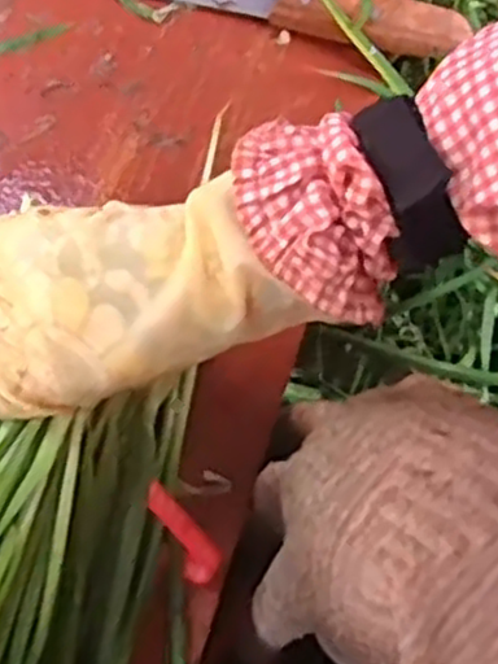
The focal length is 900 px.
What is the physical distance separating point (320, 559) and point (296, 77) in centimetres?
27.3

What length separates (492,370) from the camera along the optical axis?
2.111 feet

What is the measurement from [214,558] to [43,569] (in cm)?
9.8

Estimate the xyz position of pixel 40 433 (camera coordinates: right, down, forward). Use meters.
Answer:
(-0.080, 0.038, 0.347)

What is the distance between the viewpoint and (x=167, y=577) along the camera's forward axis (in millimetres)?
431

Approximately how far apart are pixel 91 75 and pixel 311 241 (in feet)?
0.823

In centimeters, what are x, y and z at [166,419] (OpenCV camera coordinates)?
(-3.9, 4.0, 42.9)

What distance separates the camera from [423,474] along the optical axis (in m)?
0.347

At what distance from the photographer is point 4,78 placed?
51.2 cm

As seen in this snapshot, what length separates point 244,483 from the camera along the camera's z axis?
17.60 inches

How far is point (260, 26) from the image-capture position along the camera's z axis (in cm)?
52.6

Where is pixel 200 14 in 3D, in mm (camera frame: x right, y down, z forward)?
(-29, -191, 525)

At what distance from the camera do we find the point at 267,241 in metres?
0.333

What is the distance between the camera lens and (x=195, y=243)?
346 mm

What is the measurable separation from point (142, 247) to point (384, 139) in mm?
101

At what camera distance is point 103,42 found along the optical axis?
0.520 metres

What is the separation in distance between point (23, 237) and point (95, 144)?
6.52 inches
